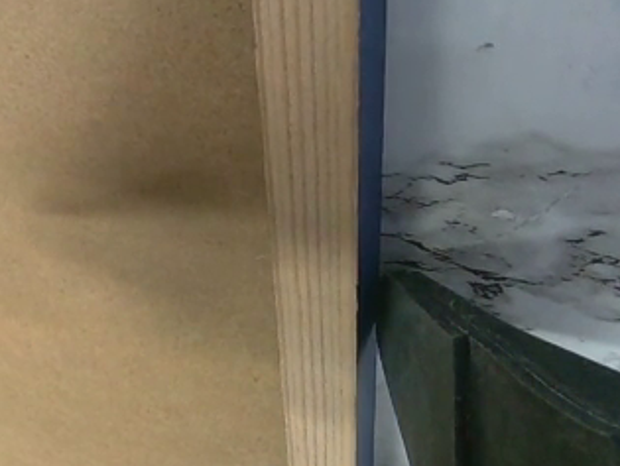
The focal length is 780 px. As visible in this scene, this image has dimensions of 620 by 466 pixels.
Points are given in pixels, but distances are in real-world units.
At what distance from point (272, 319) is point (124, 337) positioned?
0.040 meters

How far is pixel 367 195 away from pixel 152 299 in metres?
0.063

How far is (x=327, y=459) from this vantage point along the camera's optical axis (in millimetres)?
161

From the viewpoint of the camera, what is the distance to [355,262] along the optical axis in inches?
5.04

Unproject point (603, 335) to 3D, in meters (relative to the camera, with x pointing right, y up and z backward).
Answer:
(0.052, -0.018, -0.149)

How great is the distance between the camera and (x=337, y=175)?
119mm

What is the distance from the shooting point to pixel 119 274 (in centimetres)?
16.5

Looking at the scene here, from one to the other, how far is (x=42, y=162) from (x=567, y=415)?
0.110 meters

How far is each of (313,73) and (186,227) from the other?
0.053 meters

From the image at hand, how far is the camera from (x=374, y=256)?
146mm

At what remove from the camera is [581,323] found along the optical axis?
0.149m

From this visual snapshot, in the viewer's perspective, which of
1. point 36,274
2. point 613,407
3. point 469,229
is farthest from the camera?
point 36,274

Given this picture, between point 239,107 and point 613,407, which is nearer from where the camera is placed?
point 613,407

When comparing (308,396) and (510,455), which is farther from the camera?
(308,396)

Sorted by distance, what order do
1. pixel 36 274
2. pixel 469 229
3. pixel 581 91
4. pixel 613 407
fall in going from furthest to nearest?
pixel 36 274 → pixel 469 229 → pixel 581 91 → pixel 613 407

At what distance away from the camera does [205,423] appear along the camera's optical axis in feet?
0.622

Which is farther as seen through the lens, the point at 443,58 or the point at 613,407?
the point at 443,58

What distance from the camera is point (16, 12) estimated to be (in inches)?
5.19

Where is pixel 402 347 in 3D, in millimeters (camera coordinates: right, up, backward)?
(16, -20, -142)

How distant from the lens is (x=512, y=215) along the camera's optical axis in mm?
138

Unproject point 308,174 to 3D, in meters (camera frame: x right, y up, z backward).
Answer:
(-0.001, 0.009, -0.120)
